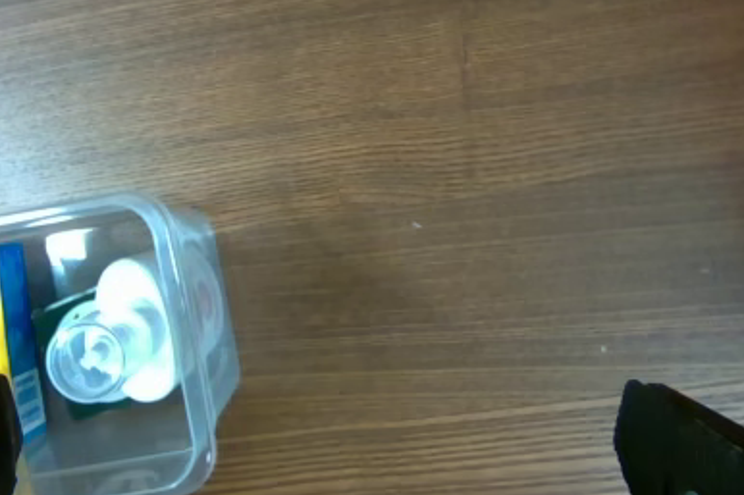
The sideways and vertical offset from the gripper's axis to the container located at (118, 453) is 12.8 cm to the left and 22.7 cm down.
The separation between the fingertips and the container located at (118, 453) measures 32.4 cm.
